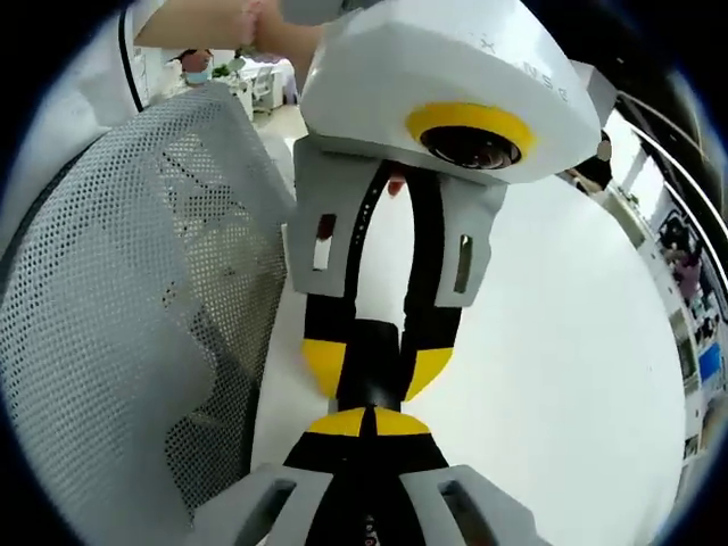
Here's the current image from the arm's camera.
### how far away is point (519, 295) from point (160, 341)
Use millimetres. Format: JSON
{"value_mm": 312}

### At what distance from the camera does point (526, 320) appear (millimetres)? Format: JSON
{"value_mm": 198}

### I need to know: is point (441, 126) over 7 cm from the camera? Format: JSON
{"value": false}

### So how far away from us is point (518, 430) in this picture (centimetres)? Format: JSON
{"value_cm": 13.8}

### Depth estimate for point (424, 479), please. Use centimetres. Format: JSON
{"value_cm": 5.1}

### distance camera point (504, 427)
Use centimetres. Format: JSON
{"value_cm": 14.0}

